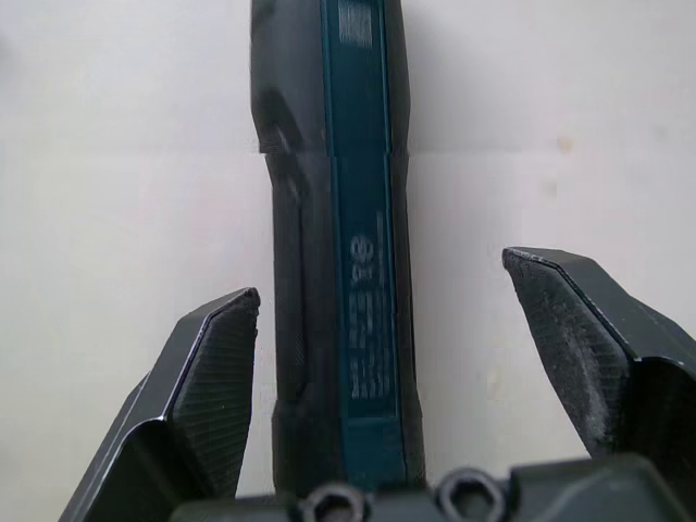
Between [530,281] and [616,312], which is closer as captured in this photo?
[616,312]

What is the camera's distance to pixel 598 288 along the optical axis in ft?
0.236

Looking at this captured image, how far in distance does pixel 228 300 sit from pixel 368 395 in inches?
1.58

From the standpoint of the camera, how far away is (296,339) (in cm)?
10.7

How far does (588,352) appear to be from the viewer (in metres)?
0.069

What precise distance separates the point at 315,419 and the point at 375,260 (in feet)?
0.135

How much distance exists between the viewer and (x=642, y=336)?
0.062 m

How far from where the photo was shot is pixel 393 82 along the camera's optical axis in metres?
0.112

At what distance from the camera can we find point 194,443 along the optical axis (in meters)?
0.065

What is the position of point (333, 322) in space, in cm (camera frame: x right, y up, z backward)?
(-0.4, -1.5, -10.3)

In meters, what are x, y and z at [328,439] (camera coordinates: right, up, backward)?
(-0.005, -0.043, -0.101)

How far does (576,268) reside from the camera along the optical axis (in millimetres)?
78

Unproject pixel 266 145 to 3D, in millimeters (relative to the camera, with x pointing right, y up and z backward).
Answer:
(-21, 29, -110)

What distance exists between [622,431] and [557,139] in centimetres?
10.4

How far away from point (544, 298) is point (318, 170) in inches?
2.30

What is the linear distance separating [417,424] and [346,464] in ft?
0.074

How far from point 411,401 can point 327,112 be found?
0.076m

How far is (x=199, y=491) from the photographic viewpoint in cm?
6.8

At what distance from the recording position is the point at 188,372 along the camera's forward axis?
6.8cm

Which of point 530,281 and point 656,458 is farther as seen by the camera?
point 530,281

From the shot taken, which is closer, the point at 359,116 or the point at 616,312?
the point at 616,312
